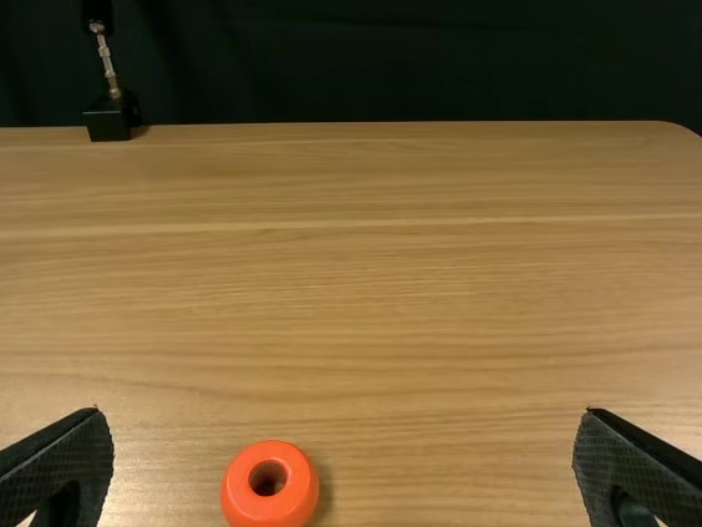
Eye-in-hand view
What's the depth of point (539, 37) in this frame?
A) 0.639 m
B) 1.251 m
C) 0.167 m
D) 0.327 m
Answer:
A) 0.639 m
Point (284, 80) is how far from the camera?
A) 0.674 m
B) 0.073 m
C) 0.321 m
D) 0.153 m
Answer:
A) 0.674 m
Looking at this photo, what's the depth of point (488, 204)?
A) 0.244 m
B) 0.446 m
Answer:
B) 0.446 m
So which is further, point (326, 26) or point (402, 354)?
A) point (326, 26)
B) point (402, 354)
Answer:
A) point (326, 26)
